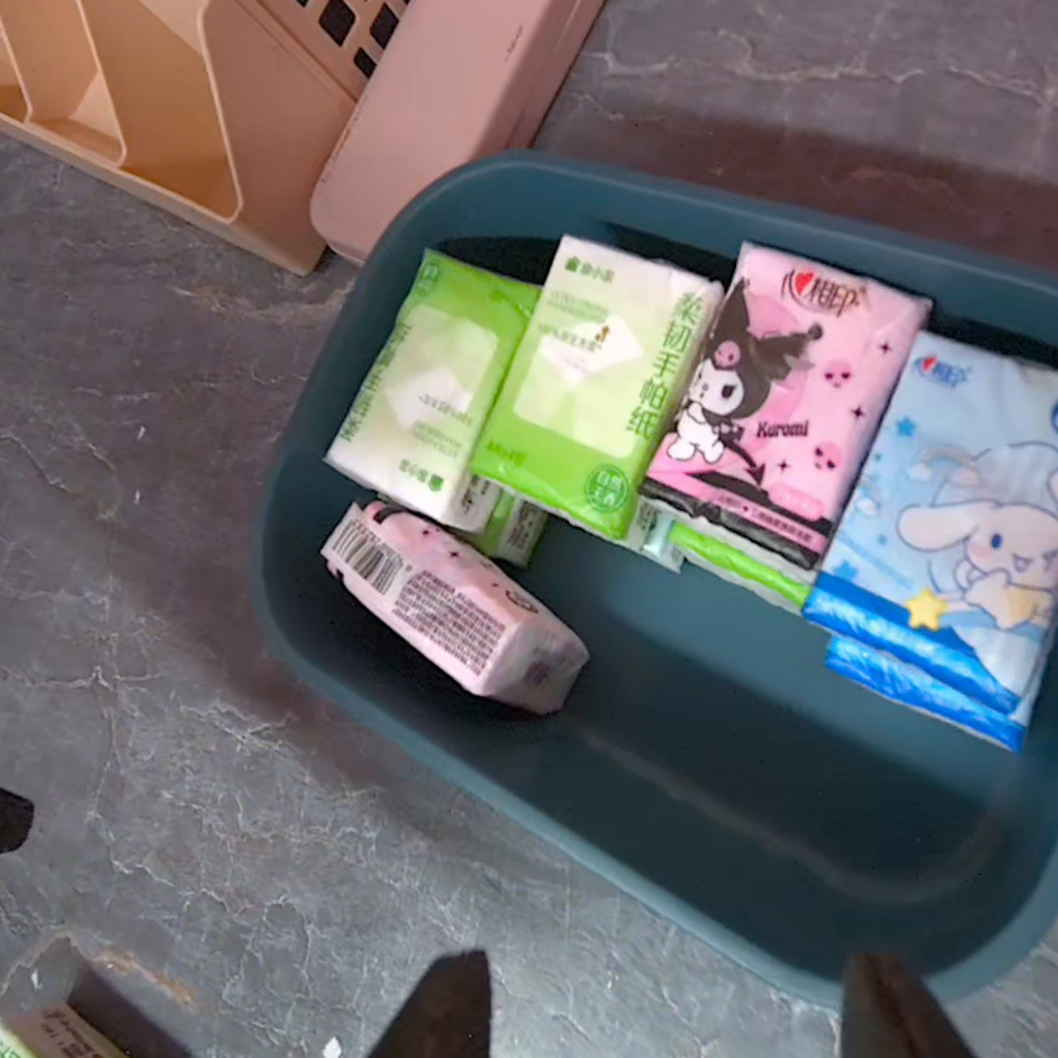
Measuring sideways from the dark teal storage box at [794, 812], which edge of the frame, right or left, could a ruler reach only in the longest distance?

Left.

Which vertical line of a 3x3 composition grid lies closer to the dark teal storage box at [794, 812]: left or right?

Right.

